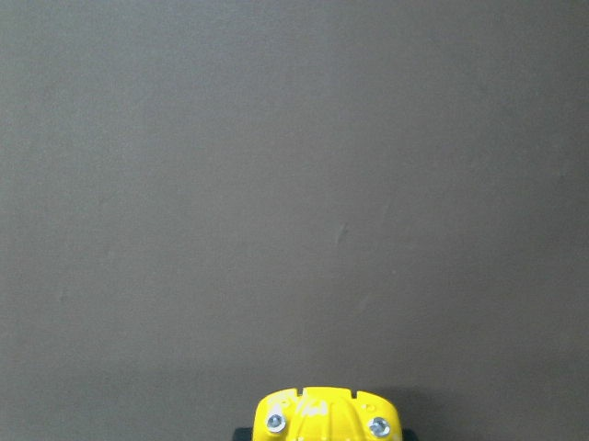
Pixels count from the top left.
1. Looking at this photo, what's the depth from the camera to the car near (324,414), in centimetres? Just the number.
13.0
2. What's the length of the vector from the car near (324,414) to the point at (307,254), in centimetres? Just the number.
6.9
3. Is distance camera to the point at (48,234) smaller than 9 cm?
No.
